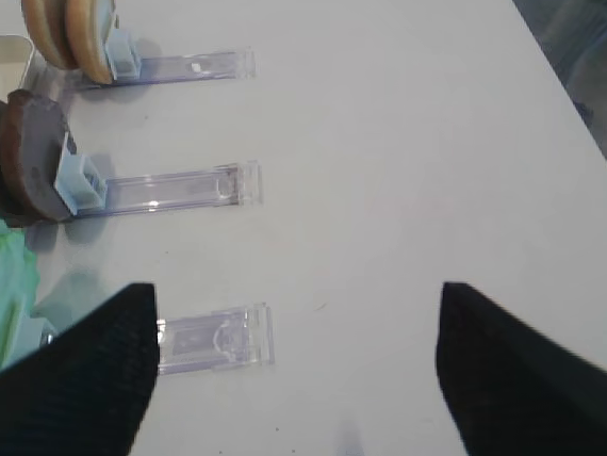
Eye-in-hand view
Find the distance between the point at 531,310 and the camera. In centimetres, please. 34
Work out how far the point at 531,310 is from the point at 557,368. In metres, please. 0.28
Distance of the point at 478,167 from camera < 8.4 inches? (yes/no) no
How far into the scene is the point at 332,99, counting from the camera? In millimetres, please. 457
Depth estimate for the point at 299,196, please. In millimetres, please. 397
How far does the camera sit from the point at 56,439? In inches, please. 3
